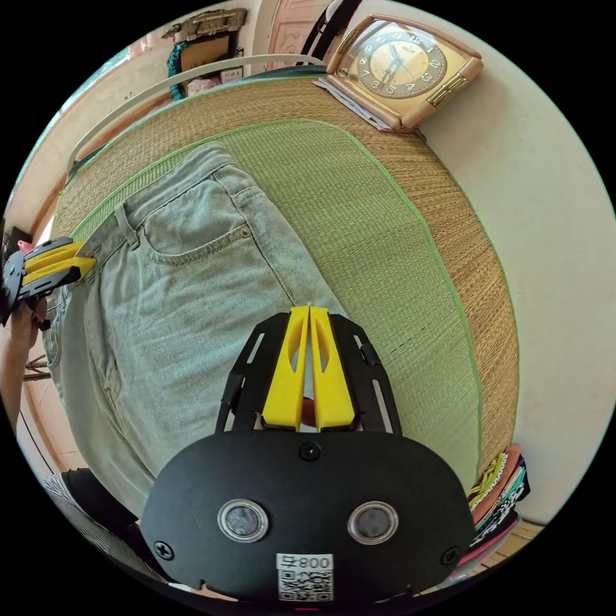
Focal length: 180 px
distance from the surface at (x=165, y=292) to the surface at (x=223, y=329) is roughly 0.070 metres
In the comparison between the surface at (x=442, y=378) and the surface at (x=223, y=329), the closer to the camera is the surface at (x=223, y=329).
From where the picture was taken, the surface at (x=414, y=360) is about 0.184 metres away.
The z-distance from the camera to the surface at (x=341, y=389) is 0.068 metres.
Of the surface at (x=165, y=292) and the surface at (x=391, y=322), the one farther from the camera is the surface at (x=391, y=322).
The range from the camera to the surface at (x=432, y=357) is 0.189 metres.
